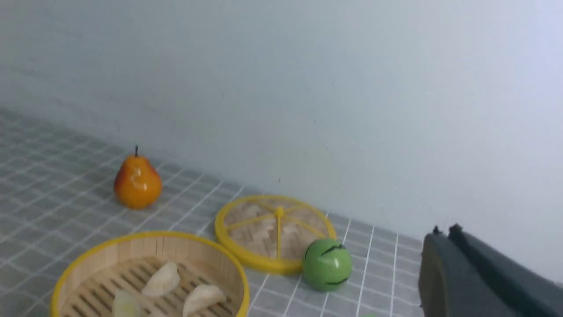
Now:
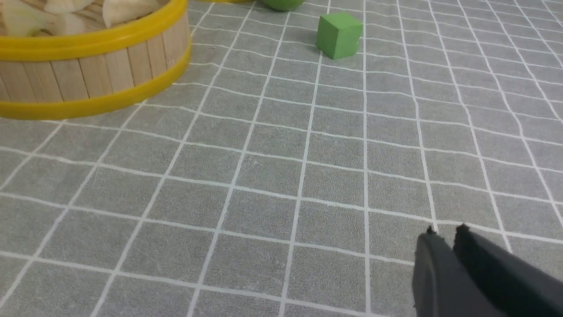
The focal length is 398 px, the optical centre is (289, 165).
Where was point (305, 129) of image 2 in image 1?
out of view
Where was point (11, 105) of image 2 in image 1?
out of view
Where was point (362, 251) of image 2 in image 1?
out of view
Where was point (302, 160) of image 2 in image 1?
out of view
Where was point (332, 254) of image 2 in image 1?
out of view
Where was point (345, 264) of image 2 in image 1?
out of view
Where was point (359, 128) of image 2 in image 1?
out of view
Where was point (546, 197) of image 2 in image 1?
out of view
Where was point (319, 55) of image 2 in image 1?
out of view
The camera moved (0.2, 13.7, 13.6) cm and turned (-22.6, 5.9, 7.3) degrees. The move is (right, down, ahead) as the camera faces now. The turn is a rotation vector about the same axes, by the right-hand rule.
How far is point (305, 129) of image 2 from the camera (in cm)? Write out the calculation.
In image 1: out of view, so can't triangulate
Estimated depth ≈ 34.5 cm
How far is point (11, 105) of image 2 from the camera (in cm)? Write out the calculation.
In image 1: out of view, so can't triangulate
Estimated depth ≈ 30.8 cm
